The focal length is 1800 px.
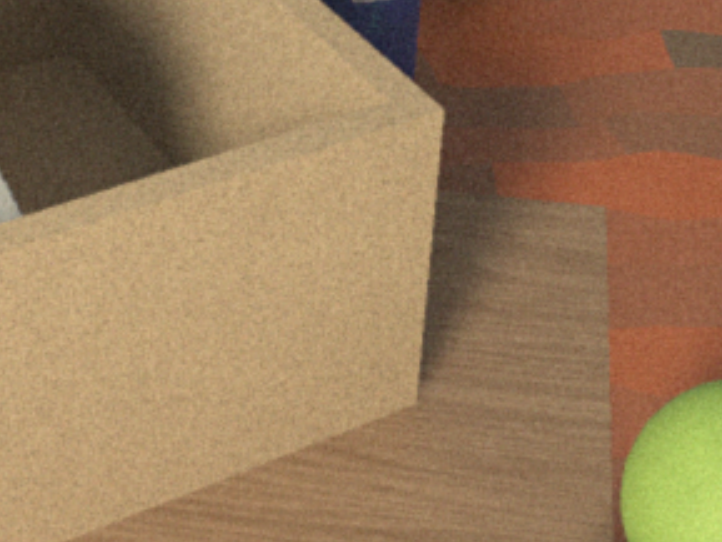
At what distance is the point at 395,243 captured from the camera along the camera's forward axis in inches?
22.14

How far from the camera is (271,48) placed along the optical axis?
0.599 metres

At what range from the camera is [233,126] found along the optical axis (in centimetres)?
64.4

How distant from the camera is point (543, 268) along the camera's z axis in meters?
0.675
